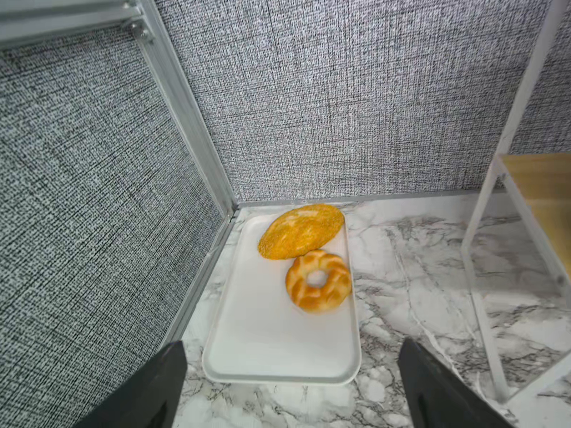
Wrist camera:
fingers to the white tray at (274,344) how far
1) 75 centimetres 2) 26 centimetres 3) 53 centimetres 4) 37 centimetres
2

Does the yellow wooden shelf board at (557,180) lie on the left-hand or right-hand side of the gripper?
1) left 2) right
2

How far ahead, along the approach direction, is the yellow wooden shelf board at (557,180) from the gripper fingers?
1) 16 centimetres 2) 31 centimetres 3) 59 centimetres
1

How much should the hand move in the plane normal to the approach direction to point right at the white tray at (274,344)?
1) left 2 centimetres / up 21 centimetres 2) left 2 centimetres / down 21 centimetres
2

